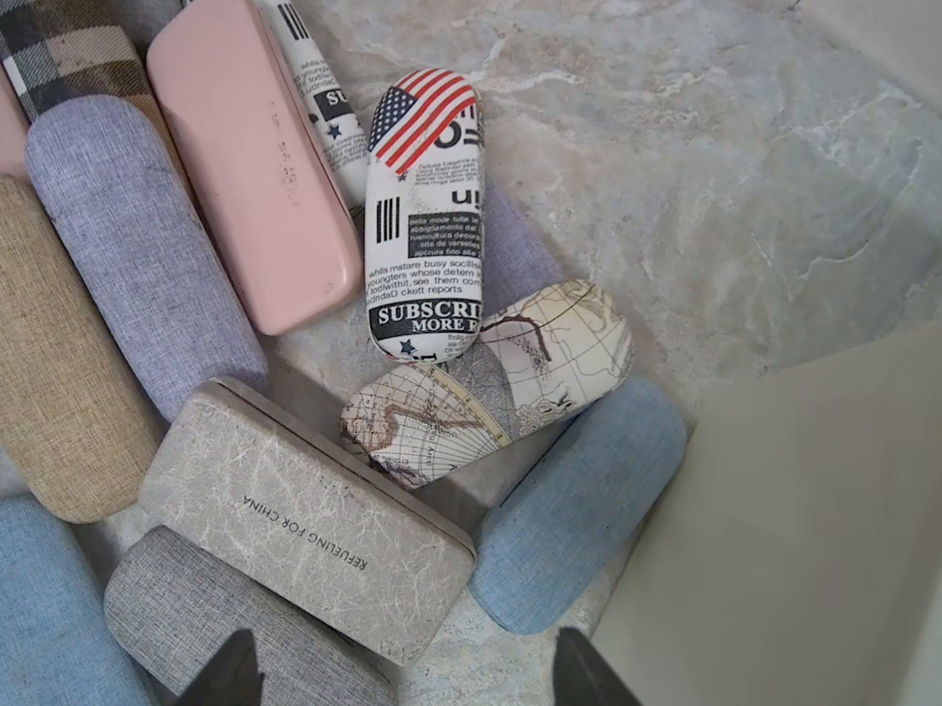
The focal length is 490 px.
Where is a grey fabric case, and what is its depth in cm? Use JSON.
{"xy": [252, 484], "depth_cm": 23.4}
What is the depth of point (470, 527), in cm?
29.5
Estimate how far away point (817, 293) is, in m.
0.359
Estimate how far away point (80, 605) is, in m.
0.239
